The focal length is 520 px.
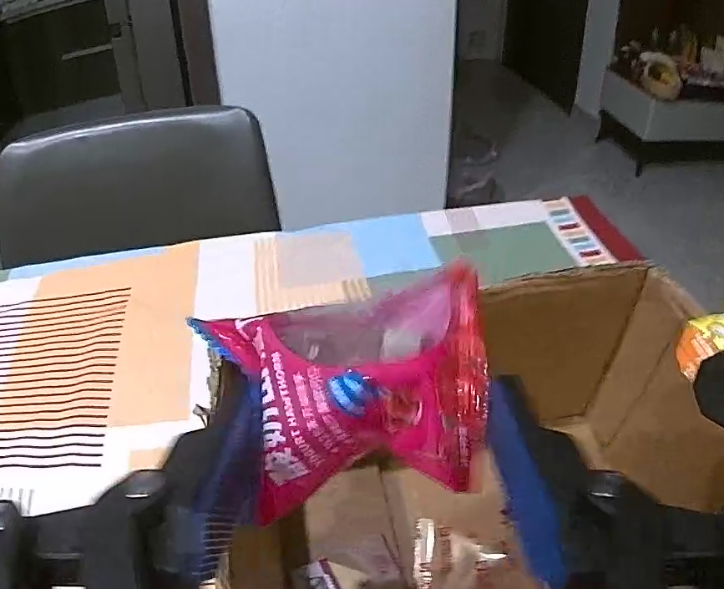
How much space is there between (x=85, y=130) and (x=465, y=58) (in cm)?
316.4

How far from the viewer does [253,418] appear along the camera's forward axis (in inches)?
4.24

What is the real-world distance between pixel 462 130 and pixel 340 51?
2.615ft

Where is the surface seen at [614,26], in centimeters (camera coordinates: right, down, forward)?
(118.1, -123.3, 194.9)

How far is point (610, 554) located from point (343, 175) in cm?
137.6

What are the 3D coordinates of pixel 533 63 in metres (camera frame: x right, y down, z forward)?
(1.054, -1.409, 2.802)

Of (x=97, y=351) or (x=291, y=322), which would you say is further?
(x=97, y=351)

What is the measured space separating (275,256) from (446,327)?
409mm

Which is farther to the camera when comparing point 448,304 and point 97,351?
point 97,351

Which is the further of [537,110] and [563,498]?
[537,110]

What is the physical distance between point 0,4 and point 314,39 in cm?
276.5

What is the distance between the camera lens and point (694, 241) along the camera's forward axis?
5.516 ft

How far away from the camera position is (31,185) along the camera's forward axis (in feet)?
1.742

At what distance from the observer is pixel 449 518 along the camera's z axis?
0.299m

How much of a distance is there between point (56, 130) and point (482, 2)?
313.8cm

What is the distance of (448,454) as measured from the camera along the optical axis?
11.0 centimetres

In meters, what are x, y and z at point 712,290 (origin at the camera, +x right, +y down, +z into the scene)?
(1.215, 0.008, 1.485)

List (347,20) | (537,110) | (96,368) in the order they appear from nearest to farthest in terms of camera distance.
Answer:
(96,368)
(347,20)
(537,110)

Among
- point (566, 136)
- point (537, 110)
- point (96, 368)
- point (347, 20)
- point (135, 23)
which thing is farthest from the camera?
point (537, 110)

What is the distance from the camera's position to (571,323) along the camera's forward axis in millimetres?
265

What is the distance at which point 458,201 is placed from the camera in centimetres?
167.3

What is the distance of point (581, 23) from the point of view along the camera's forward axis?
220.7 centimetres

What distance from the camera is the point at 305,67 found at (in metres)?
1.157
